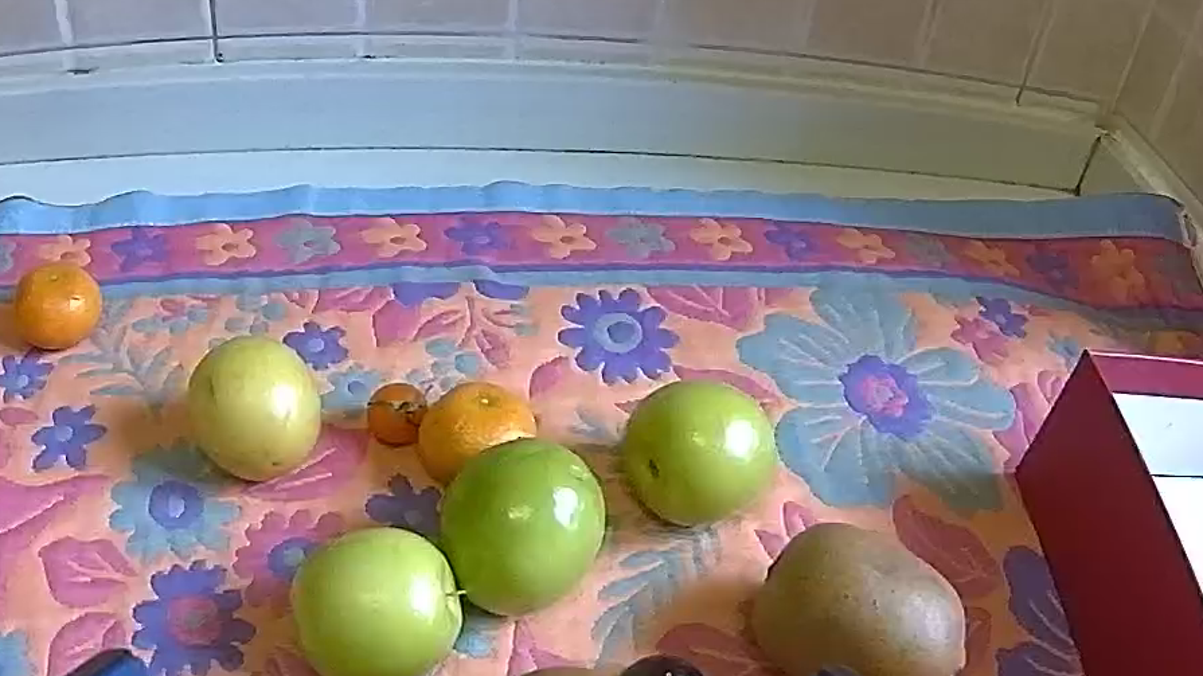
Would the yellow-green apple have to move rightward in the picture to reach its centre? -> Yes
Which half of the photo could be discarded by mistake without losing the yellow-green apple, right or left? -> Right
